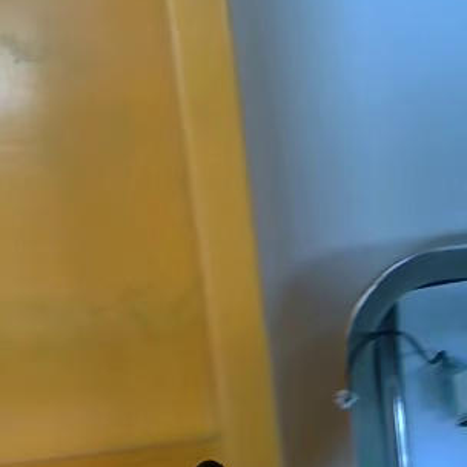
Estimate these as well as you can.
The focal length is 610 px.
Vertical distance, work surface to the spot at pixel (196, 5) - 0.07m
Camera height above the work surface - 0.24m
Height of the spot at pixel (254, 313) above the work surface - 0.07m
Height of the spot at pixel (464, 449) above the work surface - 0.00m
